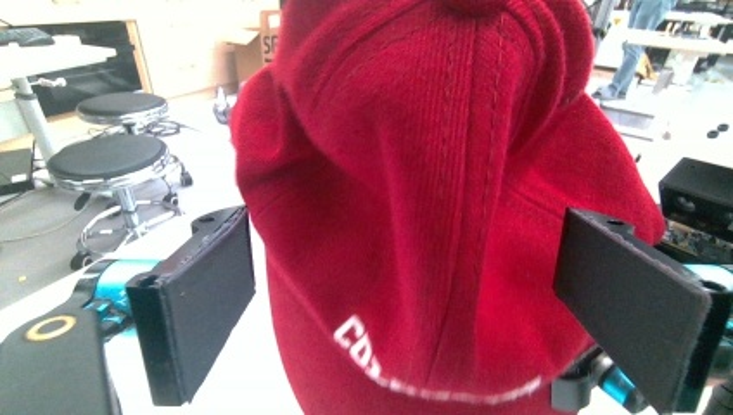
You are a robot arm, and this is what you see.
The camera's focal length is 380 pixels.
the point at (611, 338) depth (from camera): 0.078 m
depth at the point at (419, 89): 0.097 m
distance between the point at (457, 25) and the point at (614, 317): 0.078 m
